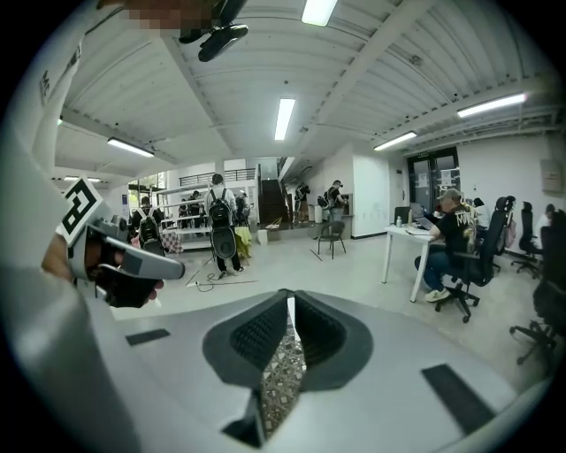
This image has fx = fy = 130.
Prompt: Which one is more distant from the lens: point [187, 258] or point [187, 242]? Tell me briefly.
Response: Point [187, 242], I'd say.

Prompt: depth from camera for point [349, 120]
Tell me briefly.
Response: The depth is 7.6 feet.

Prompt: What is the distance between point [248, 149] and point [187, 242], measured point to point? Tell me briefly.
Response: The distance is about 11.0 feet.

